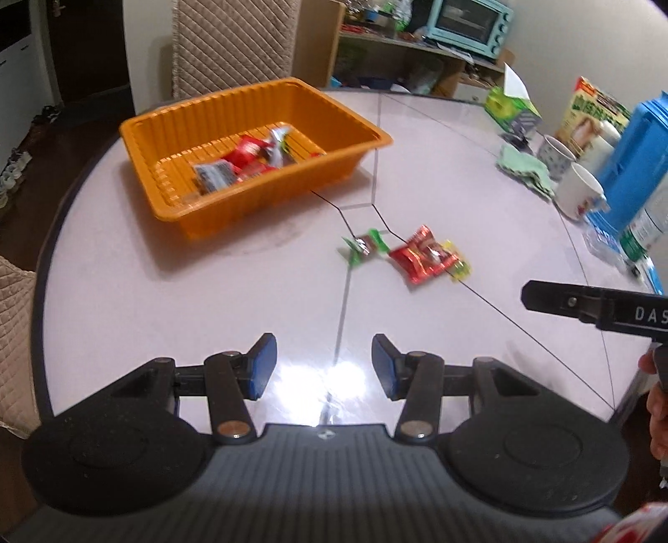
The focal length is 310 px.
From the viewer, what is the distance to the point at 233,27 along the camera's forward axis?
81.4 centimetres

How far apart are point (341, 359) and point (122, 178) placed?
0.350 m

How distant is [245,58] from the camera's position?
91.7 centimetres

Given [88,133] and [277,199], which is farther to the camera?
[88,133]

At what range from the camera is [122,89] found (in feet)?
6.497

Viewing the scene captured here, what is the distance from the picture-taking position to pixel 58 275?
240mm

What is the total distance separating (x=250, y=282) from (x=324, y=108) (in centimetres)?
26.8

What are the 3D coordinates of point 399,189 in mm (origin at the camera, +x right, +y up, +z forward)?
(97, 99, 397)

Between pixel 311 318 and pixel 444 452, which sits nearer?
pixel 444 452

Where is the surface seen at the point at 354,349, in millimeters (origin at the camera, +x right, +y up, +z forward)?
(24, -72, 255)

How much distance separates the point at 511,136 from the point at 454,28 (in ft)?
2.506

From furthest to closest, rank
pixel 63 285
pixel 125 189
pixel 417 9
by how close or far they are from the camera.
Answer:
pixel 417 9 > pixel 125 189 > pixel 63 285

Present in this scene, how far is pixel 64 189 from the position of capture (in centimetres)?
124.4

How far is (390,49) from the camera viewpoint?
49.31 inches

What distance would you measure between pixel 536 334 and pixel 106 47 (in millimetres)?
3106

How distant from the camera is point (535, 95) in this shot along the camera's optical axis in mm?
1006

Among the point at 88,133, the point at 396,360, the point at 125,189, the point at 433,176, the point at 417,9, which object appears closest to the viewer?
the point at 396,360

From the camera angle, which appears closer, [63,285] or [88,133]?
[63,285]

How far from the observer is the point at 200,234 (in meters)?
0.295

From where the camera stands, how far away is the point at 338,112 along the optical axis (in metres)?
0.380

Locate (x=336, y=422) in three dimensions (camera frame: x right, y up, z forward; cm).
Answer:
(0.8, -12.1, 21.6)

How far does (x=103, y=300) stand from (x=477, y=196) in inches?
19.53

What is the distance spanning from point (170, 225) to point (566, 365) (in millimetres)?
478
